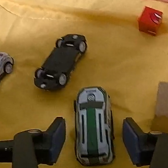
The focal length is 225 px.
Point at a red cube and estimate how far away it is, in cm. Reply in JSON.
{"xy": [150, 20], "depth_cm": 21.8}
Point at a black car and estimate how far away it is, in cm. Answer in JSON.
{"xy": [61, 62], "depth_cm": 20.4}
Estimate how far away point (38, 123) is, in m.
0.182
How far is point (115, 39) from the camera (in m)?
0.233
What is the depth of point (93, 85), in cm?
20.2
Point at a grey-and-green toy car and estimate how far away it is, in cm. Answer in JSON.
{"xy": [94, 127], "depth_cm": 15.1}
